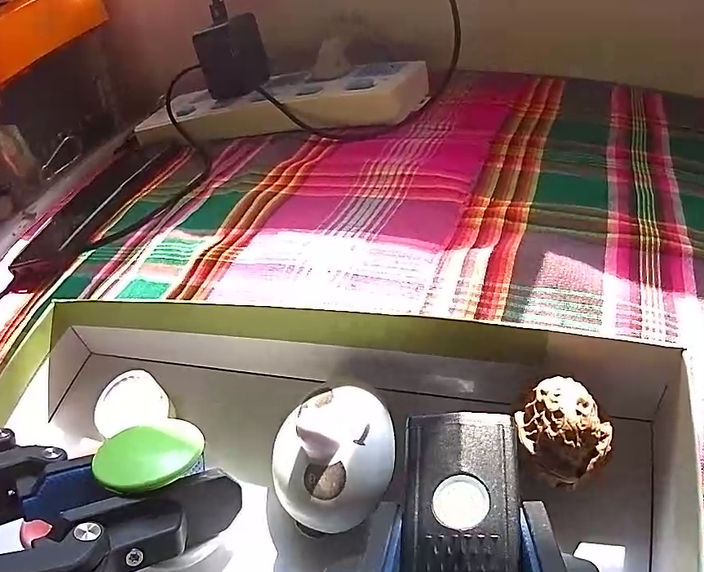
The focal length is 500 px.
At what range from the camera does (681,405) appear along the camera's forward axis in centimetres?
10.0

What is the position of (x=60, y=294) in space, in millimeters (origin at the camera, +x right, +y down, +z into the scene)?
(-185, -4, 280)

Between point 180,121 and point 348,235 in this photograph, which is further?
point 180,121

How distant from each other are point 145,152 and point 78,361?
0.250m

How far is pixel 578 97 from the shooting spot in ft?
1.090

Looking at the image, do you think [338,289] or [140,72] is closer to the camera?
[338,289]

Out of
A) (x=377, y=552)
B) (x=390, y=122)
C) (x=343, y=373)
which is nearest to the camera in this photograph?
(x=377, y=552)

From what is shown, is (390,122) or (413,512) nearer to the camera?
(413,512)

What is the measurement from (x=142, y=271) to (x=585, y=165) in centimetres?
24.8

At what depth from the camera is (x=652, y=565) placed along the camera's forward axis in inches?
3.78

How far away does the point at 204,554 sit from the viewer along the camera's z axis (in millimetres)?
127

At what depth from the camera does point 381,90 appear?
1.057 ft

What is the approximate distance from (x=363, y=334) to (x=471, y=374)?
0.110 feet

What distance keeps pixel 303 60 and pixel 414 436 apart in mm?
430

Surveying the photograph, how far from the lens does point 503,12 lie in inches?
14.04

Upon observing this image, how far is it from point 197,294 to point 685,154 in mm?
284

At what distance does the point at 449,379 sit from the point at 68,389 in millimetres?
176

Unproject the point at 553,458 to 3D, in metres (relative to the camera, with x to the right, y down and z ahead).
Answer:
(0.048, 0.040, 0.107)

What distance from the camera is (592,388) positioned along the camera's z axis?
125mm

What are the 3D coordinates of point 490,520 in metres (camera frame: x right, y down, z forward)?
(0.029, 0.050, 0.096)

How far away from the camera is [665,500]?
99mm

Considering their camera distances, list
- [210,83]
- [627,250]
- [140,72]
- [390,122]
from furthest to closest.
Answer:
[140,72] > [210,83] > [390,122] > [627,250]

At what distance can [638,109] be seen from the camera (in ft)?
1.007
